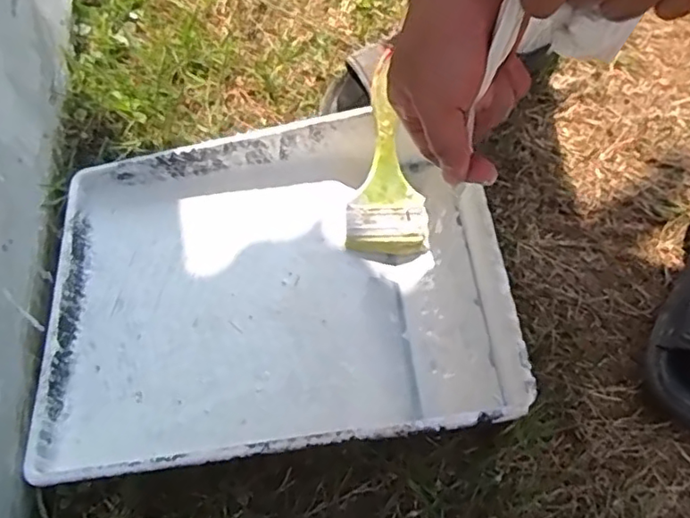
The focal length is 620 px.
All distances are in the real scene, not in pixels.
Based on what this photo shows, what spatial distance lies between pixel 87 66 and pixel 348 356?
17.40 inches

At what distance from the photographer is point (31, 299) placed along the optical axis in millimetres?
481

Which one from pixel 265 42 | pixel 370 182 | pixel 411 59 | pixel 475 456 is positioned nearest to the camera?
pixel 411 59

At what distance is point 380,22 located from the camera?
0.68 meters

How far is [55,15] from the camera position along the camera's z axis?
24.64 inches

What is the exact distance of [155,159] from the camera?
55.4cm

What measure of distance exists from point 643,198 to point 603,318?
137mm

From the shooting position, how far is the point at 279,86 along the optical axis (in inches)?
25.29

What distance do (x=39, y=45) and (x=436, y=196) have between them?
1.307ft

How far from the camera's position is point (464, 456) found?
453 mm

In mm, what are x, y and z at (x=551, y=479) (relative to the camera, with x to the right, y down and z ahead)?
(147, 157, 442)

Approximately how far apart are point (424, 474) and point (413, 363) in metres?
0.08

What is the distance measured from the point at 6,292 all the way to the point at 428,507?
1.115ft

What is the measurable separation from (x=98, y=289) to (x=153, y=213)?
8.6cm

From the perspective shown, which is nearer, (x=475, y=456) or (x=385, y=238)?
(x=475, y=456)

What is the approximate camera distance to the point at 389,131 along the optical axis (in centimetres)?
51.4

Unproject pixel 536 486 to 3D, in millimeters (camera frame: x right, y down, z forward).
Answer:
(136, 161, 440)

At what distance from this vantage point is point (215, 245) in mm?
541

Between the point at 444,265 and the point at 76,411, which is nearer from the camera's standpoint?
the point at 76,411

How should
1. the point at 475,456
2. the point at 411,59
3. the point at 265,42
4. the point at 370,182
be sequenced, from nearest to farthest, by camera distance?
the point at 411,59
the point at 475,456
the point at 370,182
the point at 265,42

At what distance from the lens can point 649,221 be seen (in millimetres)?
562

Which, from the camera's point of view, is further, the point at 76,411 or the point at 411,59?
the point at 76,411

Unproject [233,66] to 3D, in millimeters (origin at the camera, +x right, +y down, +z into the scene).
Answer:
(-120, -206, 658)
